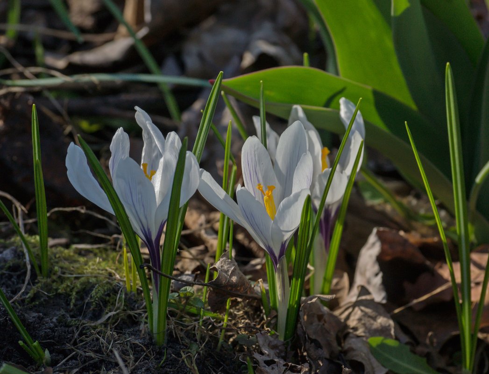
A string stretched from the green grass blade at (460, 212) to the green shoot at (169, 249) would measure 15.1 cm.
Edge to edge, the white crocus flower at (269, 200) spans 4.8 cm.
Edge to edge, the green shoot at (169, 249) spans 0.6 cm.
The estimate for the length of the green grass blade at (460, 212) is 15.7 cm.
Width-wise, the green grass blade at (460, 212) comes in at 0.5 cm.
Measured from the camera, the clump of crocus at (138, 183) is 32.6 cm away.
